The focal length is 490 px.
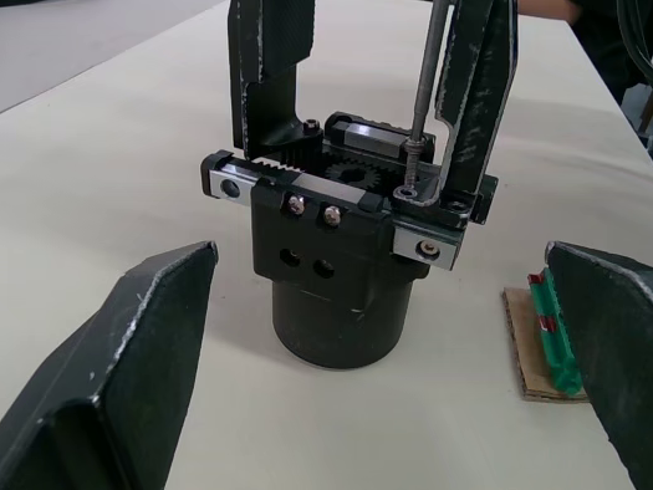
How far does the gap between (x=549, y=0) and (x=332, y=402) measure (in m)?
0.901

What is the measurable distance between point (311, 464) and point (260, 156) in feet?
0.285

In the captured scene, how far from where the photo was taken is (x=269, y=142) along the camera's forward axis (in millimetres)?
139

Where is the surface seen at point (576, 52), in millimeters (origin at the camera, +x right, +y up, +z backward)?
(248, 191, -467)

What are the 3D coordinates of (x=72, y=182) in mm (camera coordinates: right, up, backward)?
(-123, 31, -238)

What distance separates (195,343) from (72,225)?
15.0 centimetres

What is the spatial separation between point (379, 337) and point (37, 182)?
7.28 inches

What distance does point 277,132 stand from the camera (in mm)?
143

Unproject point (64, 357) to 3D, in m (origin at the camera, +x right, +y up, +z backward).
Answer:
(-0.034, -0.014, -0.065)

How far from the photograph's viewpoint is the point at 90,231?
21.0 centimetres

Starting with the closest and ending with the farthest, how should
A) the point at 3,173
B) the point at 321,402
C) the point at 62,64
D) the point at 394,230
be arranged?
the point at 394,230 < the point at 321,402 < the point at 3,173 < the point at 62,64

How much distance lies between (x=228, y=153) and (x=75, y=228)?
109mm

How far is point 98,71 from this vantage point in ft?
1.162

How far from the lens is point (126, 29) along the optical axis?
0.436 metres

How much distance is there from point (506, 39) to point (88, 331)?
9.3 centimetres

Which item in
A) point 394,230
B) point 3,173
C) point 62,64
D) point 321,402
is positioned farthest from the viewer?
point 62,64

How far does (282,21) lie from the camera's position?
0.390 feet

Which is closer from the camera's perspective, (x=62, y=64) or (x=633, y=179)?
(x=633, y=179)

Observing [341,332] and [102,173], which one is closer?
[341,332]

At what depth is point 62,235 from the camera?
207 mm

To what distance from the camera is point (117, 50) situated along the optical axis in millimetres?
393

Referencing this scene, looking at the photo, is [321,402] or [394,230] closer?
[394,230]

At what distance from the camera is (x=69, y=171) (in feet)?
0.809
